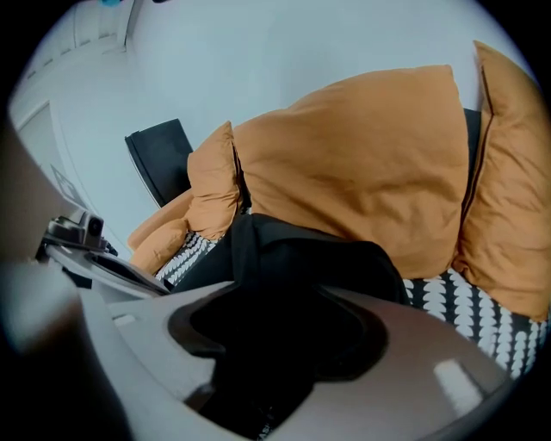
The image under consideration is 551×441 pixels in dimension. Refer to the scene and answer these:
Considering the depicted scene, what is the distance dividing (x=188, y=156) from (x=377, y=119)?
0.839 m

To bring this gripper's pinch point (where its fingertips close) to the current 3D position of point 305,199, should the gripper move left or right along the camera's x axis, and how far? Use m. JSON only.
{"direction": "right", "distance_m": 0.056}

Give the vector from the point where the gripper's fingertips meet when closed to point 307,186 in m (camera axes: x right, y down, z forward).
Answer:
(0.059, -0.109, 0.107)

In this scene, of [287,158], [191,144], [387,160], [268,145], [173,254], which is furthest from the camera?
[191,144]

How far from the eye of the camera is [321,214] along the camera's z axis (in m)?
0.211

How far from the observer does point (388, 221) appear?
0.516ft

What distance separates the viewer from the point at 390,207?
0.151 m

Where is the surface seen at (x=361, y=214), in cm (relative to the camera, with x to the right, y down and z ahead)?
(12.8, -0.8, 17.8)

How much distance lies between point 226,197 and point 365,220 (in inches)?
18.19

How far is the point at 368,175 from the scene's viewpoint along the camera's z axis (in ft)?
0.501

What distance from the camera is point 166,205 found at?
1.989 feet

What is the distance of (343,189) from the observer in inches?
7.11

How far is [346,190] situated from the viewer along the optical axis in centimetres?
17.8

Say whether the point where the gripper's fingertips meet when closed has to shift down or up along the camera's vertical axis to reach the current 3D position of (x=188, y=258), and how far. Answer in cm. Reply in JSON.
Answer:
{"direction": "down", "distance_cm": 8.8}

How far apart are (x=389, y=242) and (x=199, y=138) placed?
997 millimetres

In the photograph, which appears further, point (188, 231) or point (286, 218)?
point (188, 231)

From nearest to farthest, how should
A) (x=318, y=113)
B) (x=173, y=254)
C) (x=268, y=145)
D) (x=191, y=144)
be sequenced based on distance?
(x=318, y=113), (x=268, y=145), (x=173, y=254), (x=191, y=144)

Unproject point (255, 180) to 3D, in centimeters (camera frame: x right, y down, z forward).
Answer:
(-5.2, -9.4, 30.4)

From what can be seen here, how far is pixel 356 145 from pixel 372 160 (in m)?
0.030

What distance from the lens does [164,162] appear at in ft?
2.138

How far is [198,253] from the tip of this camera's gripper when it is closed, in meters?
0.411

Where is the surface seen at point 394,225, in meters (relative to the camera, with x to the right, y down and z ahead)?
(0.173, 0.009, 0.153)

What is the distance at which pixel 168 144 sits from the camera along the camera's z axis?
64.5 centimetres

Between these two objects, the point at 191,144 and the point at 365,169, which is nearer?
the point at 365,169

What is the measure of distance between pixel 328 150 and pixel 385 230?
146 millimetres

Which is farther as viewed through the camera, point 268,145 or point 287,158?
point 268,145

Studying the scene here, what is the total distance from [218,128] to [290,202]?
0.472 m
